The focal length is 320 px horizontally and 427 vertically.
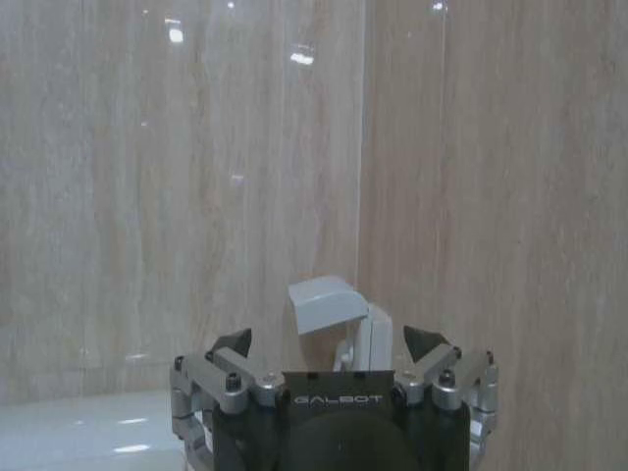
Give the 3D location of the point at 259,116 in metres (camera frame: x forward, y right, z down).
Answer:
(0.518, -0.098, -0.154)

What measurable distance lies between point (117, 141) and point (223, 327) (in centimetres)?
26.5

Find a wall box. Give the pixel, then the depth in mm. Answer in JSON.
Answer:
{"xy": [329, 304], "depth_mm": 452}

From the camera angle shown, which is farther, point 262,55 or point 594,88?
point 262,55

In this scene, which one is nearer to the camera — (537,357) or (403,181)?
(537,357)

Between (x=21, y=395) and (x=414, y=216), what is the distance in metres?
0.583

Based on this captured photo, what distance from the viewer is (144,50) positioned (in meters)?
0.486

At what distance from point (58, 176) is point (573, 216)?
617mm

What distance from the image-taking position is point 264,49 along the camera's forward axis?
523mm

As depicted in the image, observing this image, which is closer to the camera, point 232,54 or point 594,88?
point 594,88

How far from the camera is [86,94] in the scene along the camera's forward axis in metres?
0.468

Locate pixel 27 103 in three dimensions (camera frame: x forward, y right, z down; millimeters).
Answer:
(453, -421, -150)

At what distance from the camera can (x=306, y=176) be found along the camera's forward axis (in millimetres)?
530

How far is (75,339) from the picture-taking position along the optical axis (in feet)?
1.482

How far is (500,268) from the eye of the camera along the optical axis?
0.309 meters

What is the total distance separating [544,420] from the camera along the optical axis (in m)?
0.266

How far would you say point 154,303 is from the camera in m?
0.476

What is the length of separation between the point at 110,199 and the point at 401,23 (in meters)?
0.491
